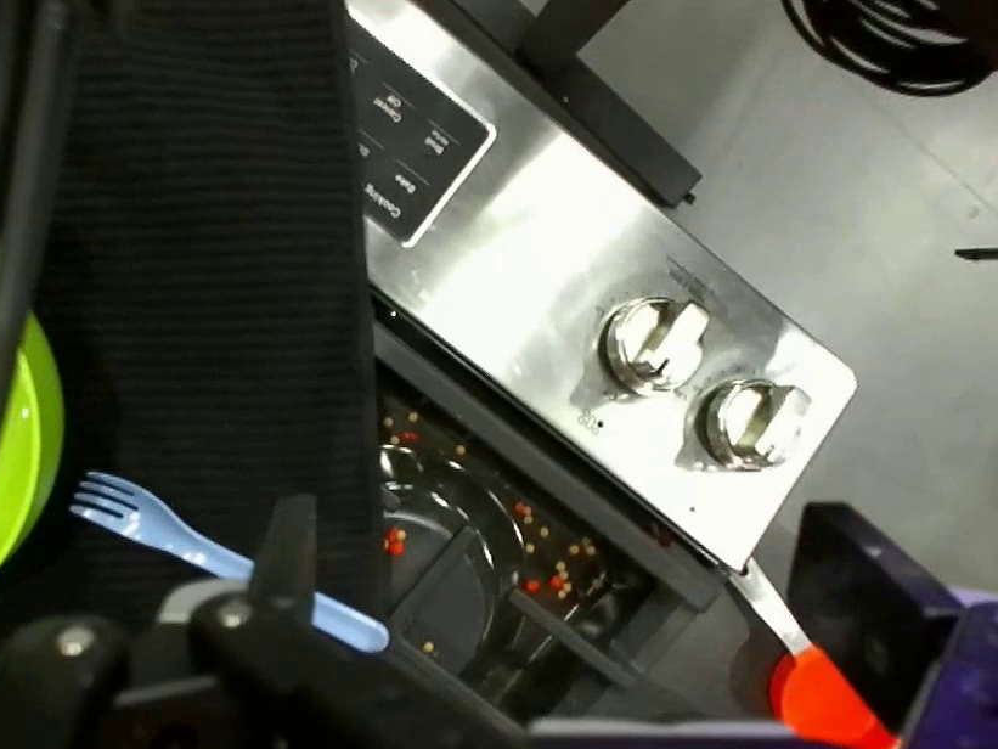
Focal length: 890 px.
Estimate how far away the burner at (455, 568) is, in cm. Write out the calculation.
Real span ~ 12.0 cm
Opposite edges: (450, 460), (460, 669)
Span in pixels = sqrt((460 - 450)**2 + (669 - 460)**2) = 209 px
Distance = focal length * real span / span in pixels = 890 * 12.0 / 209 = 51.1 cm
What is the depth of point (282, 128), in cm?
43.1
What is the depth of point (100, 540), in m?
0.453
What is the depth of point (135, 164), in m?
0.420
